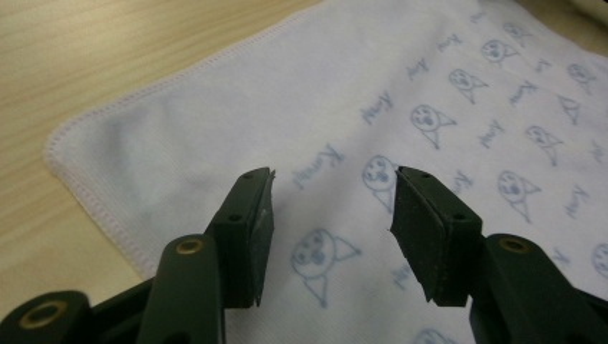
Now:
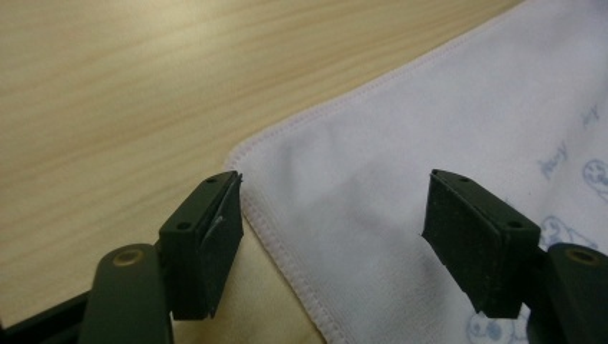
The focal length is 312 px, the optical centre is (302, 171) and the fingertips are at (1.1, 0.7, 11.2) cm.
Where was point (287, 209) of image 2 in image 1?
[113, 180]
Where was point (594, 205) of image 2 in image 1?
[418, 142]
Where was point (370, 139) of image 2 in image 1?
[206, 108]
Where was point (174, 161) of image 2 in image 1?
out of view
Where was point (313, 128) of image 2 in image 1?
[145, 104]
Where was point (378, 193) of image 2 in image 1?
[212, 155]
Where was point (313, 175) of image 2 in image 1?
[143, 146]
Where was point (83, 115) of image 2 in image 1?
out of view
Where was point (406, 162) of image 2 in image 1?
[242, 124]
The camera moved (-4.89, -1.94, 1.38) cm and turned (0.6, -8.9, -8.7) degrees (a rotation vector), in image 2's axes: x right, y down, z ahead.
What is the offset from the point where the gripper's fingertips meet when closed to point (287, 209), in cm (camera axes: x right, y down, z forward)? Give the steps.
Same point in image 1: (113, 180)
Lens distortion: small
Without the rotation = (113, 180) rotated by (-0.6, 8.9, 8.7) degrees = (174, 159)
Parallax in x = 174 - 287 = -113 px
Pixels from centre = 174 - 302 = -128 px
Depth = (focal length × move right - pixels from centre × move ahead) / parallax = (312 × (-4.89) - (-128) × 1.38) / (-113) = (-1525.68 - (-176.64)) / (-113) = -1349.04 / (-113) = 11.9 cm
Right of the camera = (x - centre x) × depth / focal length = (287 - 302) × 11.9 / 312 = -0.6 cm
Down from the camera = (y - centre y) × depth / focal length = (209 - 171) × 11.9 / 312 = 1.4 cm
From the fingertips = (right, down, depth) - fingertips = (-0.6, 1.4, 11.9) - (1.1, 0.7, 11.2) = (-1.7, 0.7, 0.7) cm
Would the fingertips close on that exact spot? yes
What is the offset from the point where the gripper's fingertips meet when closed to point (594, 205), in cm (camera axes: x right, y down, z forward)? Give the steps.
Same point in image 1: (418, 142)
Lens distortion: small
Without the rotation = (418, 142) rotated by (-0.6, 8.9, 8.7) degrees = (480, 166)
Parallax in x = 480 - 594 = -114 px
Pixels from centre = 480 - 302 = 178 px
Depth = (focal length × move right - pixels from centre × move ahead) / parallax = (312 × (-4.89) - 178 × 1.38) / (-114) = (-1525.68 - 245.64) / (-114) = -1771.32 / (-114) = 15.5 cm
Right of the camera ≈ 14.7 cm
Down from the camera ≈ 1.7 cm
From the fingertips = (right, down, depth) - fingertips = (14.7, 1.7, 15.5) - (1.1, 0.7, 11.2) = (13.6, 1.0, 4.3) cm
Would the fingertips close on that exact spot? no
